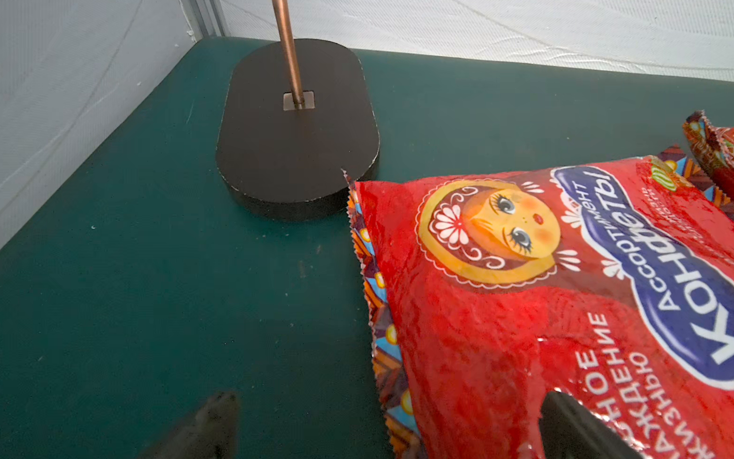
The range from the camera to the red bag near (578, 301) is 12.1 centimeters.
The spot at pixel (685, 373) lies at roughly 10.7 centimeters from the camera.
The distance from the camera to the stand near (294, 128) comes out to 24.4 centimeters.
